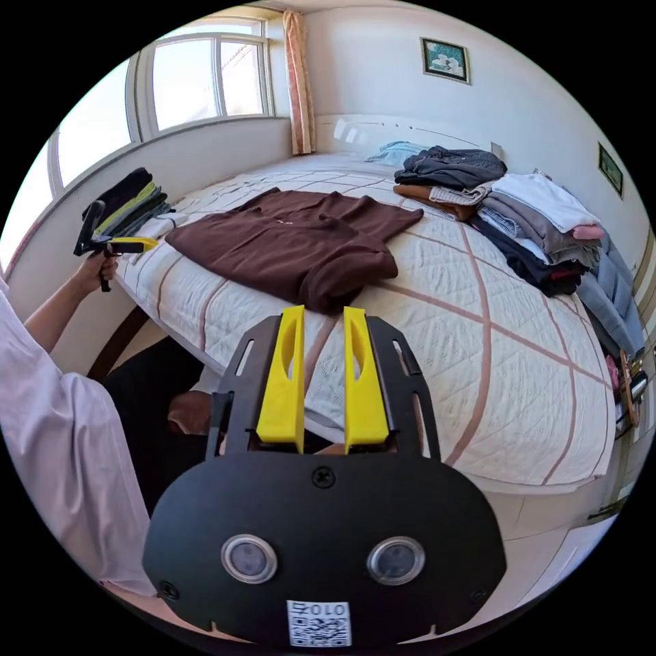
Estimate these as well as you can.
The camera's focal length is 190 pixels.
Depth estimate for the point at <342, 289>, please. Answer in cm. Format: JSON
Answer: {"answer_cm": 21.6}
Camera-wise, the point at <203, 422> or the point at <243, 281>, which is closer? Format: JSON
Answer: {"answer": "point at <243, 281>"}
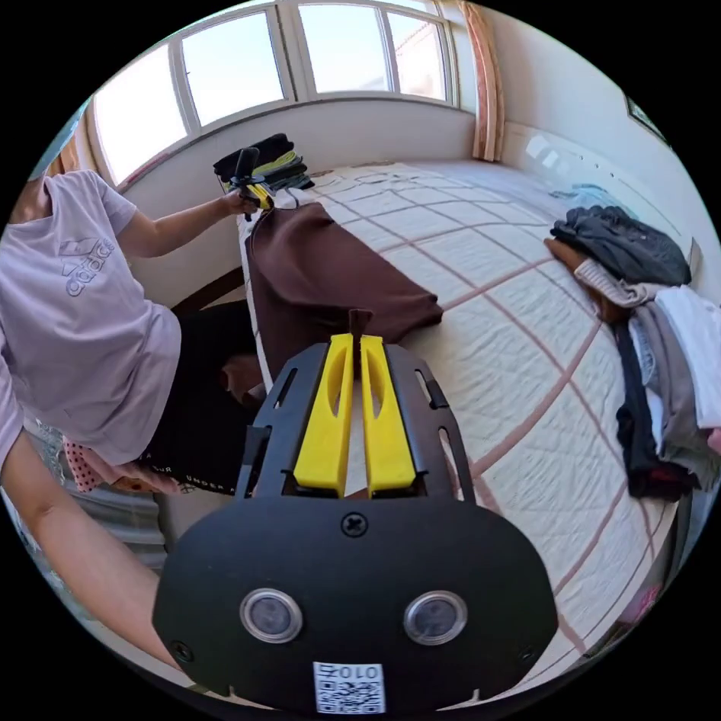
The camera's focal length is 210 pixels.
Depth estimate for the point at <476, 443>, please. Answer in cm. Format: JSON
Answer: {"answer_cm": 18.6}
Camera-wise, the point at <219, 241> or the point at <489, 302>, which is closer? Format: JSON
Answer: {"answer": "point at <489, 302>"}
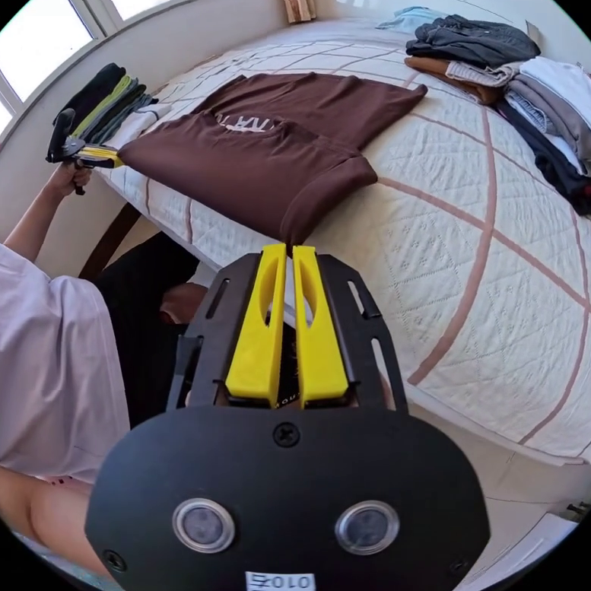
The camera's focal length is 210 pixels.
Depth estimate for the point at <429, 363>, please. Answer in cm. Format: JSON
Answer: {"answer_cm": 17.4}
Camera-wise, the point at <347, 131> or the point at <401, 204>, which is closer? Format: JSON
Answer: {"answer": "point at <401, 204>"}
